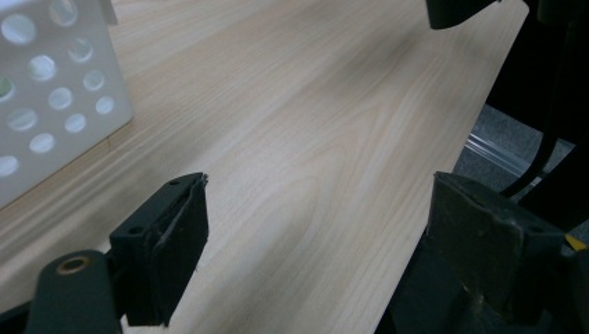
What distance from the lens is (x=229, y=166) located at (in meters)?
0.161

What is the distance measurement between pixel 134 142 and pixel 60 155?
1.26 inches

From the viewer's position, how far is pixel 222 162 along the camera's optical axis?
16.2 centimetres

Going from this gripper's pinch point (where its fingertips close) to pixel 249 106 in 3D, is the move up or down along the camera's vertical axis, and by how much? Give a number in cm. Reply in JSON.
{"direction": "up", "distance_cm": 4.5}

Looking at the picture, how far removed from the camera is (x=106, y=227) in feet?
0.431

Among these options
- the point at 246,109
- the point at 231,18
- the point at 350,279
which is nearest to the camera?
the point at 350,279

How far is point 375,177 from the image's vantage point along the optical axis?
0.575 ft

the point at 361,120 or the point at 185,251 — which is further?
the point at 361,120

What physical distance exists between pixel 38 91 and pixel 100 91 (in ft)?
0.083

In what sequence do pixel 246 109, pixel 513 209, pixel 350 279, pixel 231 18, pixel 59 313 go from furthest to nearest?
pixel 231 18
pixel 246 109
pixel 350 279
pixel 513 209
pixel 59 313

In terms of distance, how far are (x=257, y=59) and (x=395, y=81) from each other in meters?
0.105

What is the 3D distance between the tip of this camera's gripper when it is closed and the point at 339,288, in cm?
5.3

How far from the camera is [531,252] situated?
6.0 centimetres

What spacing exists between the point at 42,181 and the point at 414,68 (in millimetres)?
254

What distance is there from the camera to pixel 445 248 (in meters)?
0.085

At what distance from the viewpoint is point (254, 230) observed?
14.4 centimetres

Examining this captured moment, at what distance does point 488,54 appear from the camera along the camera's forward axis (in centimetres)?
28.0

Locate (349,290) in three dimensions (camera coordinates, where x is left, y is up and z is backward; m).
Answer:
(-0.025, -0.055, -0.136)

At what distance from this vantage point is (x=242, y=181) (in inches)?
6.19

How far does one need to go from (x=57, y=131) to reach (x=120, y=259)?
3.84 inches

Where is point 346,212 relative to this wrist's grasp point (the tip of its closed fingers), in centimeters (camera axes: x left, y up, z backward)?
(-1.8, -1.6, -4.5)

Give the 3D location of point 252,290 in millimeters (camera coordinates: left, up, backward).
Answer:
(18, -53, -129)

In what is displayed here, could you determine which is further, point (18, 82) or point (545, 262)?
point (18, 82)

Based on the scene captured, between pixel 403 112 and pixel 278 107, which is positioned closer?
pixel 278 107

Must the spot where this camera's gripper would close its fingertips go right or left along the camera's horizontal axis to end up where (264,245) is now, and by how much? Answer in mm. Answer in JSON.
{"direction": "left", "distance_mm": 24}

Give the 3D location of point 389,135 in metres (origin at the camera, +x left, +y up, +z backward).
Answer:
(-0.062, 0.021, -0.196)

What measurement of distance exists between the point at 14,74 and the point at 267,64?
0.141 meters
